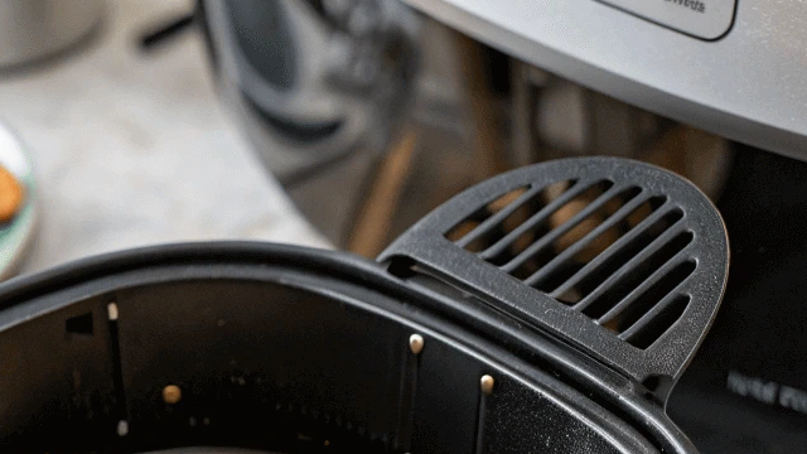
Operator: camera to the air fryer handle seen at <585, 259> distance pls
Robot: Roughly 744 millimeters
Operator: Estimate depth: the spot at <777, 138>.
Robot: Roughly 687 millimeters
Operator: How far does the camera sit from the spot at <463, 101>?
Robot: Roughly 784 millimeters
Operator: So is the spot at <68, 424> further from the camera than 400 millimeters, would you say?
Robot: Yes
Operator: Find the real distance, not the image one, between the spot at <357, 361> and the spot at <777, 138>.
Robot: Roughly 131 millimeters
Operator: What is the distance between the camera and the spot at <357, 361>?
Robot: Roughly 716 millimeters
